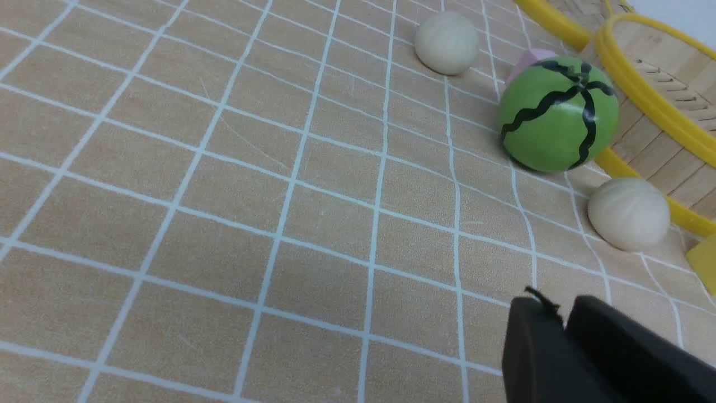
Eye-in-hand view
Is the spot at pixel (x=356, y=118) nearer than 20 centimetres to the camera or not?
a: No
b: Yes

a

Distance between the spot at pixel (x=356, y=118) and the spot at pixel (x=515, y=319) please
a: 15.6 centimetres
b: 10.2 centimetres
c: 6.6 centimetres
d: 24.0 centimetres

d

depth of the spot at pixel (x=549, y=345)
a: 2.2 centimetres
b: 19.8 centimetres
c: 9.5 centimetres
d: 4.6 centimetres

c

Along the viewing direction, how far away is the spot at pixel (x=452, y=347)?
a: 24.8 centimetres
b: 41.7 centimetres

a

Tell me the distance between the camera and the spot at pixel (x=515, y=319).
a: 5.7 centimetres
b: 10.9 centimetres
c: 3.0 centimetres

b

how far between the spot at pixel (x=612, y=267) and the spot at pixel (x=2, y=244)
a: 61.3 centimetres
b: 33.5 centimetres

b

